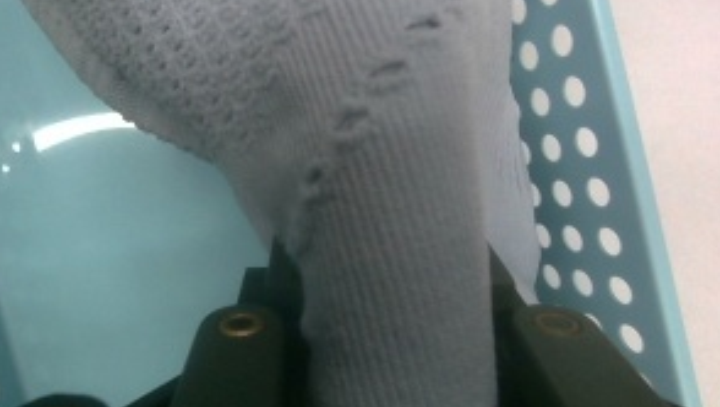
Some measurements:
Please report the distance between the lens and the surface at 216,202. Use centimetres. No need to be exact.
20

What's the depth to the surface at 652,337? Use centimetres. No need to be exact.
16

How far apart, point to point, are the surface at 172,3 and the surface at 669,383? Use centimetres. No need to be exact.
16

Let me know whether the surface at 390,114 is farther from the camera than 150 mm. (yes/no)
No.

